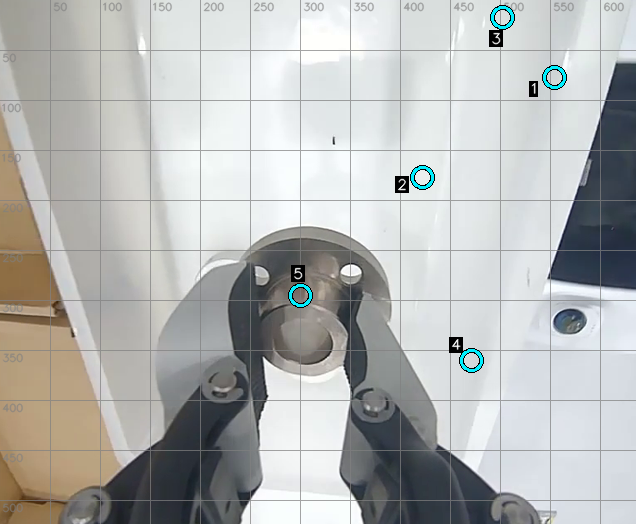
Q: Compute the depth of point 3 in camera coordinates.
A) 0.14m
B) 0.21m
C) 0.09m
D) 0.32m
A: B
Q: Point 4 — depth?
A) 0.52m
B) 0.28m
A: B
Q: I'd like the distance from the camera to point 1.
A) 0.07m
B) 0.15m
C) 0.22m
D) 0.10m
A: C
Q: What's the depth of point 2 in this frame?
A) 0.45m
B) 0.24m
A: B
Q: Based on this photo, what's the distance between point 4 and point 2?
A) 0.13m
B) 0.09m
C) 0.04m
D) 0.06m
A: A
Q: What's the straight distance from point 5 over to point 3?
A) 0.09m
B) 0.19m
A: B
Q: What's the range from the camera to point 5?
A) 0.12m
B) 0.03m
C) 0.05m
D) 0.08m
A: A
